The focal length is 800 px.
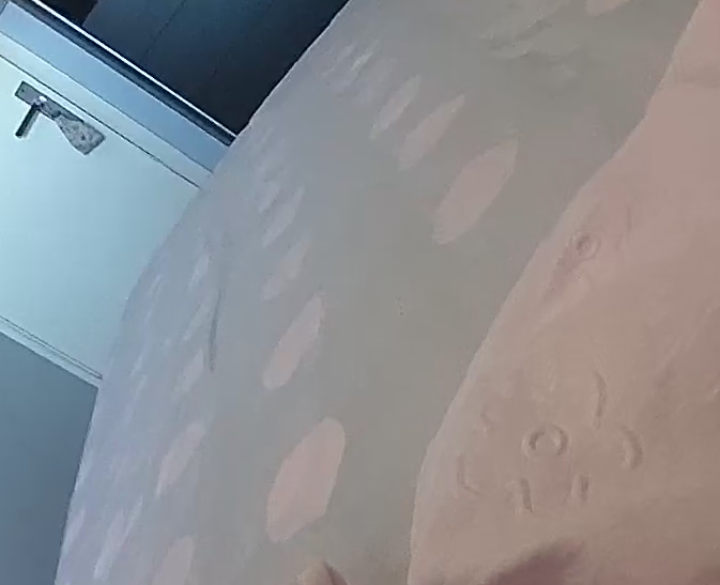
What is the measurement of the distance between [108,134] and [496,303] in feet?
7.621

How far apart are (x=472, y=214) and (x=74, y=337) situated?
8.279ft

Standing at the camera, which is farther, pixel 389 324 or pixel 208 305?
pixel 208 305

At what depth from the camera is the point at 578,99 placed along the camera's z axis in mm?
419

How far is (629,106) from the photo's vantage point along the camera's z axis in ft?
1.211

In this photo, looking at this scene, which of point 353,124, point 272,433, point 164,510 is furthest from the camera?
point 353,124

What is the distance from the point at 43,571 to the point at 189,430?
157.5 centimetres

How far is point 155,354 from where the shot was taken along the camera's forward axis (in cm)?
102.8

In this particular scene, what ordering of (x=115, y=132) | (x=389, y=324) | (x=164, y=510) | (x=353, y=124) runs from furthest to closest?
(x=115, y=132), (x=353, y=124), (x=164, y=510), (x=389, y=324)

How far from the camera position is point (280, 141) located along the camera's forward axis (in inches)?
43.93

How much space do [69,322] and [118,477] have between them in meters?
1.978

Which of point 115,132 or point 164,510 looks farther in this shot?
point 115,132

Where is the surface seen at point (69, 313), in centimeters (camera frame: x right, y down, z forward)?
(-101.8, 3.9, 267.1)

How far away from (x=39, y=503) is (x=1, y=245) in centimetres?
89.4

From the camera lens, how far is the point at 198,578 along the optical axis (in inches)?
18.92

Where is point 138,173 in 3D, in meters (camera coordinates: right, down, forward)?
(-0.723, -0.395, 2.517)

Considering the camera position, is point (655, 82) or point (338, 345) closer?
point (655, 82)

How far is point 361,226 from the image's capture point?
586 millimetres

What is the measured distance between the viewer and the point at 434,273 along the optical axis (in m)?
0.432

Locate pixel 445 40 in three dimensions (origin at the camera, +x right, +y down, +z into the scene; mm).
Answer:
(71, -240, 733)

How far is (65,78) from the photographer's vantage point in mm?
2354

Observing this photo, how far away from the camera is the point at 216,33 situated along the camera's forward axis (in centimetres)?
242.6

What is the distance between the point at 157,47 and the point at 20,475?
1.333 metres
